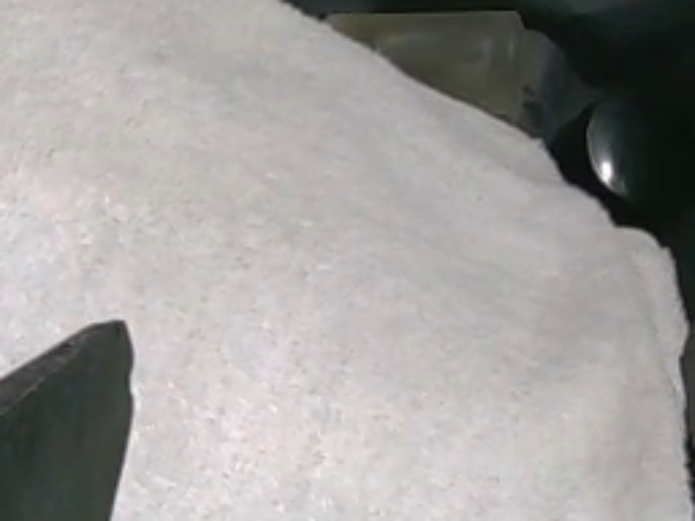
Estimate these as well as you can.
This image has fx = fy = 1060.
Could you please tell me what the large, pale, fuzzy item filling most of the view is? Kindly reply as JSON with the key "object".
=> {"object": "towel or similar soft cloth"}
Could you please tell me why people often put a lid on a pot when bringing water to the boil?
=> A lid keeps heat and steam in, so the water boils sooner and less energy is used.
Which object, the spot at pixel column 299, row 112 or the spot at pixel column 61, row 332, has more distance to the camera? Answer in a sentence.
=> Of the spot at pixel column 299, row 112 and the spot at pixel column 61, row 332, the one farther from the camera is the spot at pixel column 299, row 112.
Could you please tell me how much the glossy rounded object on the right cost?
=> I'm sorry, but the price of that object can't be told from the photo.
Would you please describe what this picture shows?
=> A fuzzy, whitish cloth fills most of the view, with a dark gripper finger at the lower left and a translucent yellowish item and a shiny dark rounded object against a dark background at the upper right.
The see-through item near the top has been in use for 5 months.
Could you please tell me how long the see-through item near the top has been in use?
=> It has been in use for 5 months.
